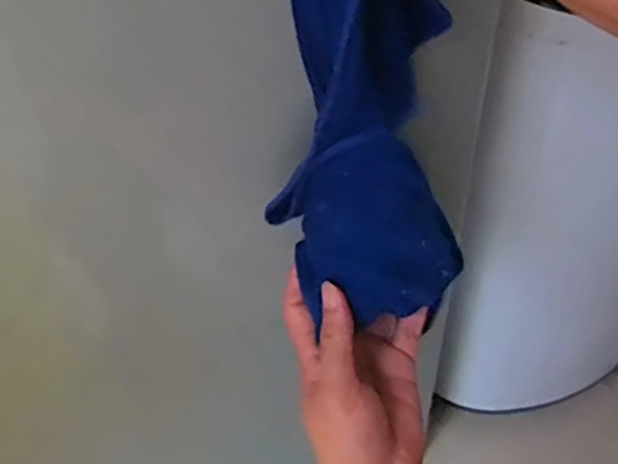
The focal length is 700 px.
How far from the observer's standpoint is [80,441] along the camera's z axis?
86.8 cm

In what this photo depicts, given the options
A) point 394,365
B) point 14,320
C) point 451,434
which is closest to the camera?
point 394,365

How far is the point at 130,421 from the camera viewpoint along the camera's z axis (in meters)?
0.897

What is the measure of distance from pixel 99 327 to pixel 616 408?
73.0 cm

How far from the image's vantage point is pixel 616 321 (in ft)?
3.283

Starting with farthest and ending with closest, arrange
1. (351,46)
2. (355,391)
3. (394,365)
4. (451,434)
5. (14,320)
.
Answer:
(451,434)
(14,320)
(394,365)
(355,391)
(351,46)

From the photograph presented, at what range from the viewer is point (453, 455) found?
0.964m

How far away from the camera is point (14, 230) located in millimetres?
838

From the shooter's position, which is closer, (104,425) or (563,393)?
(104,425)

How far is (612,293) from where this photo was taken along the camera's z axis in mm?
983

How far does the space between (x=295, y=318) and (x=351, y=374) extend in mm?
62

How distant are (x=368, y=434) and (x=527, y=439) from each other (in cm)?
68.6

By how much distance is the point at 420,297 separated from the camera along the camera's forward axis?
0.403m

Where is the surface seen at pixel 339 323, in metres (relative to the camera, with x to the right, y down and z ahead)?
(0.017, 0.050, 0.397)

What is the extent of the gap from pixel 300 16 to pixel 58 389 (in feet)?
2.158

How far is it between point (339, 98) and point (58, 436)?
658 mm

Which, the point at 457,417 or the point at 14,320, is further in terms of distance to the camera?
the point at 457,417

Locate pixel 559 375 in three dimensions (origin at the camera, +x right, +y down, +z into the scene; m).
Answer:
(0.360, 0.205, 1.011)

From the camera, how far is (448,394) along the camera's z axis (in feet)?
3.256

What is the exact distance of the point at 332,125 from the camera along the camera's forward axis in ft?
1.238

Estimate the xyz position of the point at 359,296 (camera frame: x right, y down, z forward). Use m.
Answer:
(0.029, 0.036, 0.405)

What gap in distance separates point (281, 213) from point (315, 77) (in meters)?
0.088

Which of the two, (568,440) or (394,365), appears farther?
(568,440)
